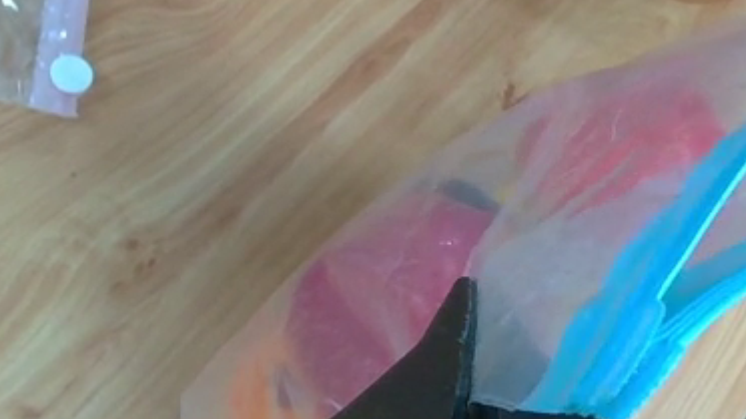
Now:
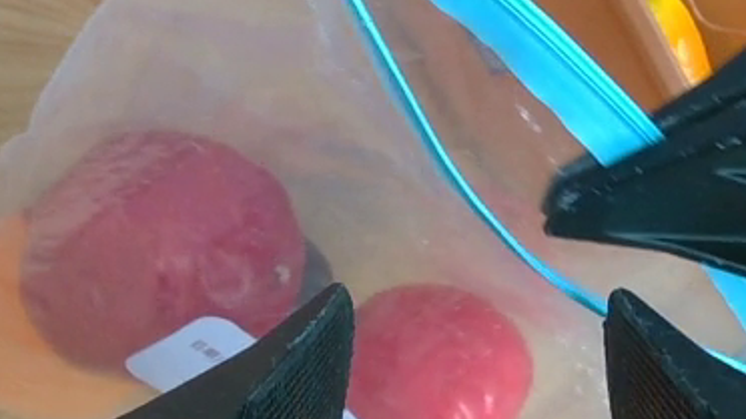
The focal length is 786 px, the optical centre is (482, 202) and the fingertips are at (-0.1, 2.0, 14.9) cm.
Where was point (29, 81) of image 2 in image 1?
[167, 101]
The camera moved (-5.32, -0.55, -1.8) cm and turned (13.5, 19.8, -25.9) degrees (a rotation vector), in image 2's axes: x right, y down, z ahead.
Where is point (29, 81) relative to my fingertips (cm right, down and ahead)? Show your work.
Same point in image 1: (167, 101)
Lens distortion: small
Corrected for the turn = (167, 101) rotated by (-13.5, -19.8, 25.9) degrees = (-136, 60)
Parallax in x = -136 - 29 = -165 px
Pixels from centre = -136 - 482 = -618 px
Depth = (focal length * move right - pixels from centre * move ahead) / parallax = (786 * (-5.32) - (-618) * (-1.8)) / (-165) = (-4181.52 - 1112.4) / (-165) = -5293.92 / (-165) = 32.1 cm
Right of the camera: about -18.8 cm
Down from the camera: about -5.0 cm
From the fingertips = (right, down, depth) - fingertips = (-18.8, -5.0, 32.1) - (-0.1, 2.0, 14.9) = (-18.7, -7.0, 17.2) cm
Would closing now pinch that exact spot? no
